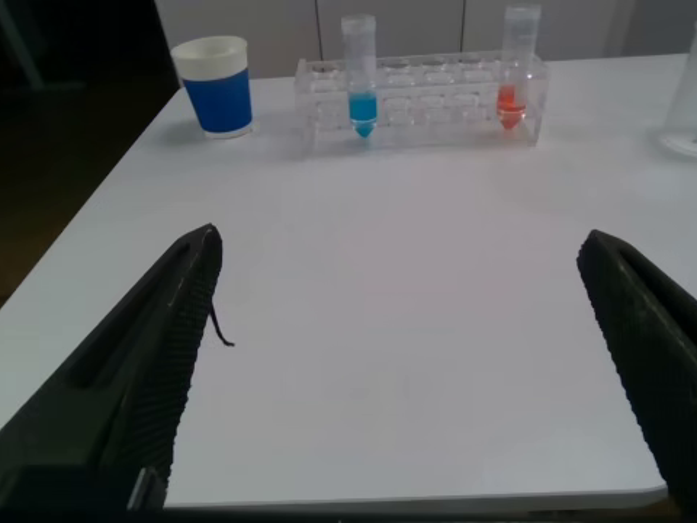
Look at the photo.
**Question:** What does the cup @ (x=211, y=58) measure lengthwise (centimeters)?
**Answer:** It's about 10.4 centimeters long.

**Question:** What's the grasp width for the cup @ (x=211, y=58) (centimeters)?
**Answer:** Around 6.2 centimeters across.

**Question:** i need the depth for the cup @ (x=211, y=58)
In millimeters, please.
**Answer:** 457 millimeters.

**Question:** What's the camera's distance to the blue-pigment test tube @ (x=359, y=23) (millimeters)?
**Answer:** I'd estimate 415 millimeters.

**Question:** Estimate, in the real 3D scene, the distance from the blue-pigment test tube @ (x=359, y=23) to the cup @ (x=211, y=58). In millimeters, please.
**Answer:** About 151 millimeters apart.

